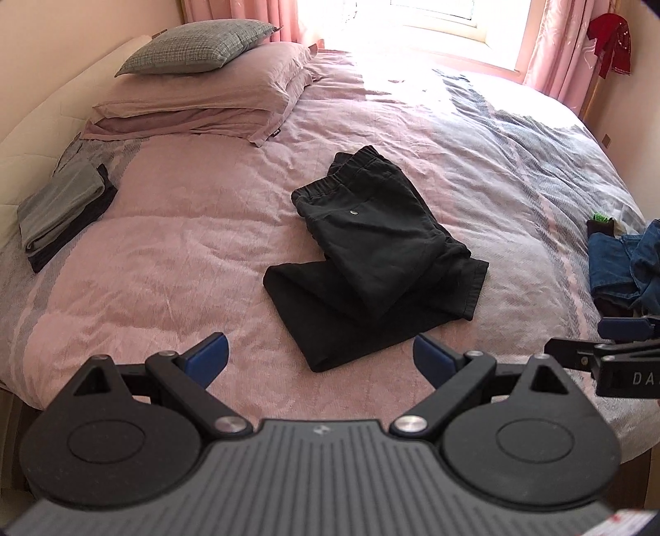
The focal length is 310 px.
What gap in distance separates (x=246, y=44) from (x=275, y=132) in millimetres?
374

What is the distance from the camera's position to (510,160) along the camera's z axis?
0.740 meters

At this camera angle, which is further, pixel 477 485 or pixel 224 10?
pixel 224 10

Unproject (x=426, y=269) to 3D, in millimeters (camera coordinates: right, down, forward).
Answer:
(165, 5, 468)

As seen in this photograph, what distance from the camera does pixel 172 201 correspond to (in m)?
0.663

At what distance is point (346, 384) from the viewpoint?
419mm

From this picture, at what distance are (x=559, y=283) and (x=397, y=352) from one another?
1.321ft

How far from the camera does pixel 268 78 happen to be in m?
0.737

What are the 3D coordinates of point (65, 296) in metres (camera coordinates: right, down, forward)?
(-0.569, 0.067, 0.505)

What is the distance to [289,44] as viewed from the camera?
0.957 meters

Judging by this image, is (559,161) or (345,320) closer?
(345,320)

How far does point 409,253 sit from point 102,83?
4.722 feet

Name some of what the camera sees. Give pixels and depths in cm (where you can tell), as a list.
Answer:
- bed (173, 264): 54.6 cm
- bright window (450, 29)
- grey checked cushion (194, 43): 65.6 cm

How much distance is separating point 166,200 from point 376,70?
934mm

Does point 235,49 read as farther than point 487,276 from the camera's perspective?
Yes

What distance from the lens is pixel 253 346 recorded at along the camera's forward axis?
17.87 inches

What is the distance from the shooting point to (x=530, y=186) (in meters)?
0.673

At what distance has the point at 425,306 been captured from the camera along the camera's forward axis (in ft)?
1.525
